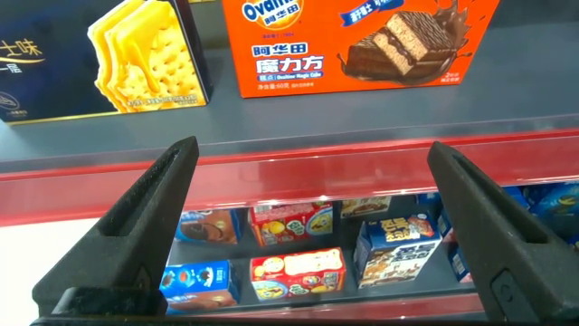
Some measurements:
With pixel columns counted from the left edge, is the grey shelf board @ column 516, row 96's column minus the centre column negative or positive? Answer: Positive.
A puck slides from the grey shelf board @ column 516, row 96 horizontally toward the left border of the image. Will it go over the image's central vertical line? Answer: Yes.
